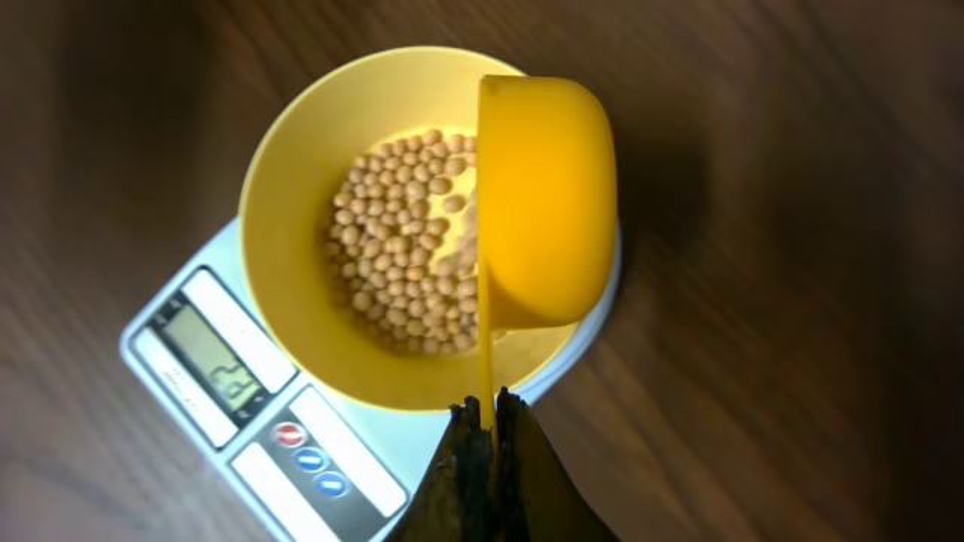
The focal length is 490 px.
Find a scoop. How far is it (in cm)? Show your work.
Pixel: (547, 155)
Opposite edges: (479, 251), (613, 251)
Span in pixels = 613 - 479 = 134 px
Actual span ~ 2.9 cm
Depth = focal length * actual span / span in pixels = 490 * 2.9 / 134 = 10.6 cm
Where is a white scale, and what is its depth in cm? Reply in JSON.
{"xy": [323, 458], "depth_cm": 21.4}
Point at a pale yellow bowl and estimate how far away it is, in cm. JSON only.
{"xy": [402, 91], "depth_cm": 17.4}
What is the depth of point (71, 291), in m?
0.24
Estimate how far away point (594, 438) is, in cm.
23.0
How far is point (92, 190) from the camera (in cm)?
24.9
